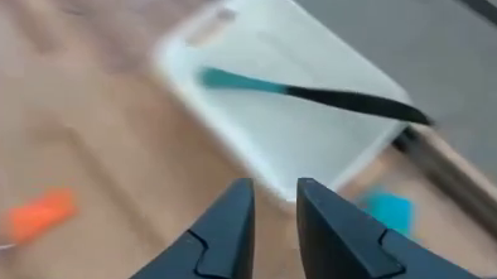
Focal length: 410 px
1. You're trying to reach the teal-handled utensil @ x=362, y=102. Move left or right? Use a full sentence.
With respect to the fingers, the teal-handled utensil @ x=362, y=102 is located on the right.
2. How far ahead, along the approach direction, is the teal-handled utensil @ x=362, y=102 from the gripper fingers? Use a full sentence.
The gripper's remaining advance to be level with the teal-handled utensil @ x=362, y=102 is 24.2 centimeters.
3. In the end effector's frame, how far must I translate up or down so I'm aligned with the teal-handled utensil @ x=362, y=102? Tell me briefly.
Move 4.7 centimeters down.
